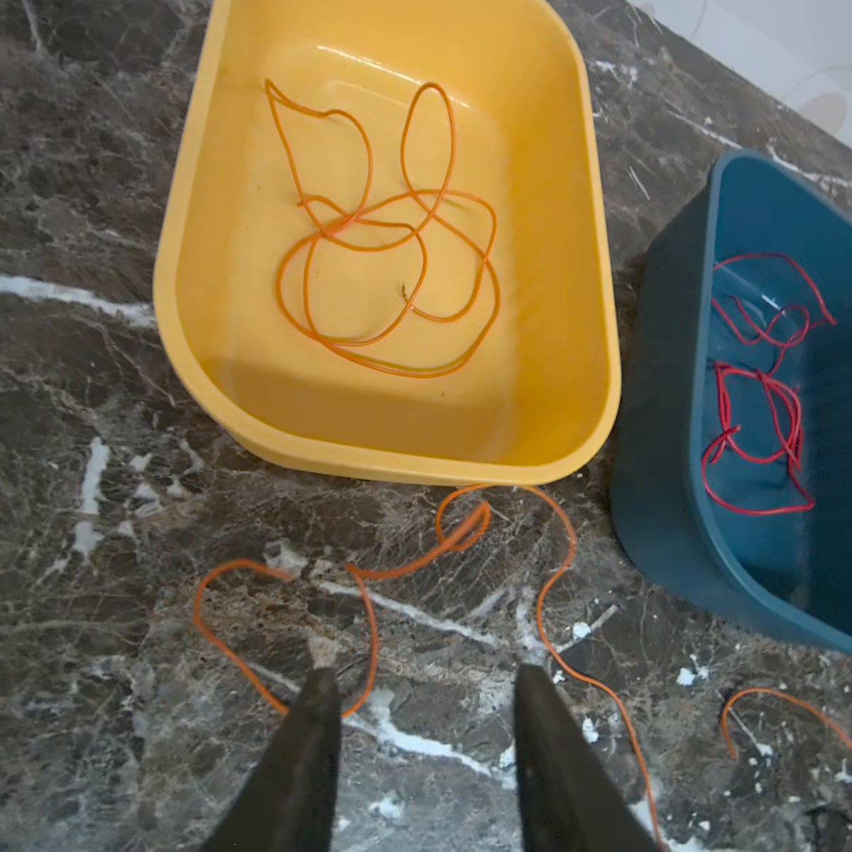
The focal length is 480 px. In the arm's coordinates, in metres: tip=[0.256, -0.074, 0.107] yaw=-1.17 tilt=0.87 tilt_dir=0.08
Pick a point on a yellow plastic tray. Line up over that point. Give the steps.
Yellow plastic tray: at (509, 421)
Where the gripper would land: (327, 658)
Offset right in the image ≈ 0.079 m
Offset up in the image ≈ 0.096 m
Image right, in the arm's axes = (cos(yaw), sin(yaw)) = (cos(-1.17), sin(-1.17)) = (0.390, -0.921)
Image up, in the arm's axes = (-sin(yaw), cos(yaw)) = (0.921, 0.390)
Move = offset right × image right + offset up × image up = 0.079 × (0.390, -0.921) + 0.096 × (0.921, 0.390) = (0.119, -0.035) m
Target = tip + move = (0.256, -0.074) + (0.119, -0.035) = (0.375, -0.109) m
Distance to move = √(0.119² + (-0.035)²) = 0.124 m
Lined up before the move (within 0.02 m)? 0.124 ≥ 0.02, so no
